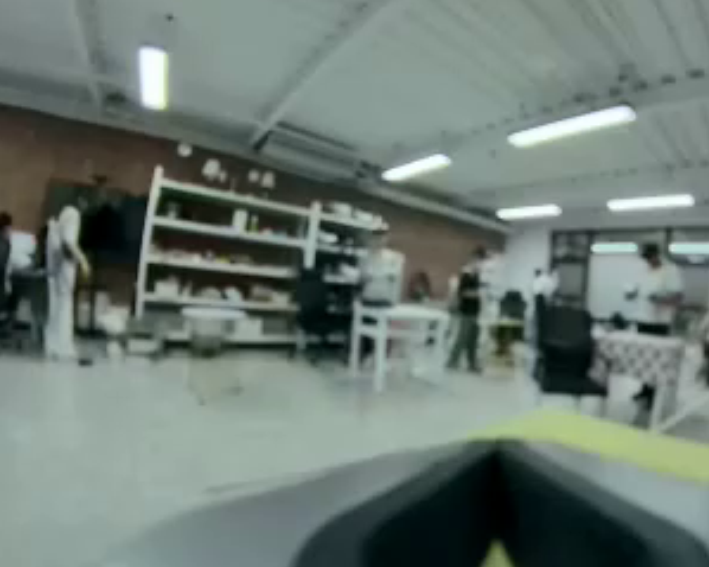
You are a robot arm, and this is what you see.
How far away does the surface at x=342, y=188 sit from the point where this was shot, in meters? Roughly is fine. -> 5.32 meters
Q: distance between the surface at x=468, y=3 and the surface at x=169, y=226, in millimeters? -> 3677 millimeters
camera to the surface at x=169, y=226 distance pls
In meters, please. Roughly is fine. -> 4.07 meters
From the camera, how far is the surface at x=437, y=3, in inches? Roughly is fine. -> 75 inches
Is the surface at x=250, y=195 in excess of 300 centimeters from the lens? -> yes
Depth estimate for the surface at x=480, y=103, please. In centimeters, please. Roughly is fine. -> 302 centimeters
